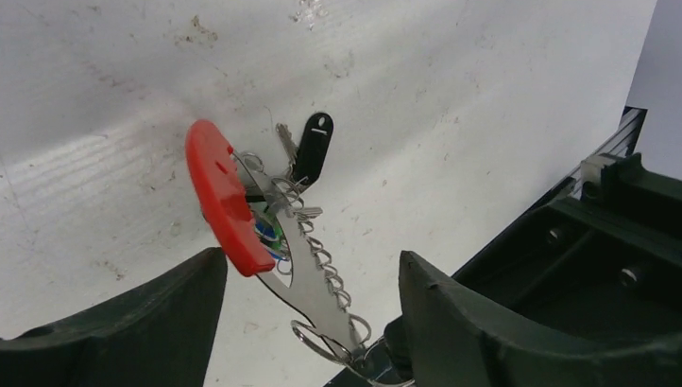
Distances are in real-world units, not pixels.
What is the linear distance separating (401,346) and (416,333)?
0.03 metres

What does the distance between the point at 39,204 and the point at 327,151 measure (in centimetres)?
16.8

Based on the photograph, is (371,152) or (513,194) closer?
(371,152)

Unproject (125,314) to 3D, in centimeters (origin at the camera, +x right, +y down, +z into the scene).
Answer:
(-4.5, 2.5, 8.2)

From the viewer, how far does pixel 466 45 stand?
333 mm

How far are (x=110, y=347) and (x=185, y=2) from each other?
0.17 m

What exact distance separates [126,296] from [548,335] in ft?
0.30

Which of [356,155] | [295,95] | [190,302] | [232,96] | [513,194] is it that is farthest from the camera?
[513,194]

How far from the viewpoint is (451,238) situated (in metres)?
0.45

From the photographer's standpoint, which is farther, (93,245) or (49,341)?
(93,245)

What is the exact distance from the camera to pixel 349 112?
0.921 feet

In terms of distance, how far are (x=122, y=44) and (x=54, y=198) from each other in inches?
3.04

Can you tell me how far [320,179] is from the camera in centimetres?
28.9

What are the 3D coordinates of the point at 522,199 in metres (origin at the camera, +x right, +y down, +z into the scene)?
(0.234, 0.008, 0.533)

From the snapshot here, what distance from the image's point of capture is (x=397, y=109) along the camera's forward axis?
0.31 metres

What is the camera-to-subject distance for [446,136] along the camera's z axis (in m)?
0.37

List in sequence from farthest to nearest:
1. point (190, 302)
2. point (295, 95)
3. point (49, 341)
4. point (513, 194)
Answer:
point (513, 194)
point (295, 95)
point (190, 302)
point (49, 341)

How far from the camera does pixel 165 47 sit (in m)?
0.19

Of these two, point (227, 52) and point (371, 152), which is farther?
point (371, 152)

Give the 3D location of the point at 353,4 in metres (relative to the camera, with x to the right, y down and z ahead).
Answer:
(0.007, -0.112, 0.248)

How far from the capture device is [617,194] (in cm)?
14.1

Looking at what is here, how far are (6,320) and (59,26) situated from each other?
142mm

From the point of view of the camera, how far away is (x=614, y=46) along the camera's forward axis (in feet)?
1.70
